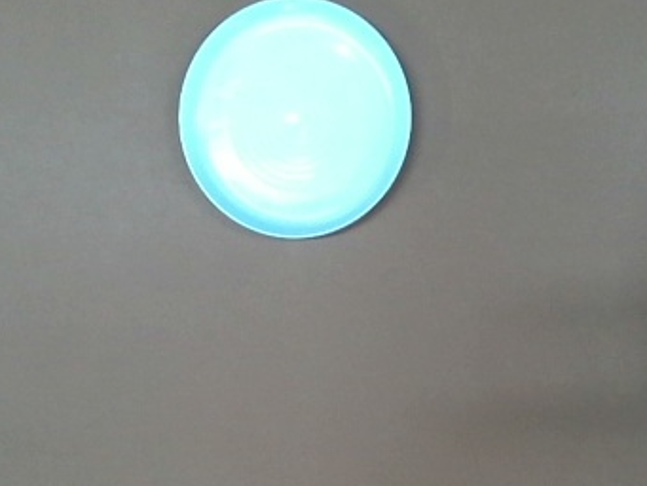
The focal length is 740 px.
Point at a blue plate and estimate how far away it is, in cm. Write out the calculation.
Position in the image: (295, 116)
Opposite edges: (177, 117), (412, 117)
Apparent size = 412 - 177 = 235 px
Physical size: about 18.7 cm
Depth = focal length * physical size / apparent size = 740 * 18.7 / 235 = 58.9 cm
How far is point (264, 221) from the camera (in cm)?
60.2
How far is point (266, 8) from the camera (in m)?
0.573
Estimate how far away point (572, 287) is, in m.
0.604
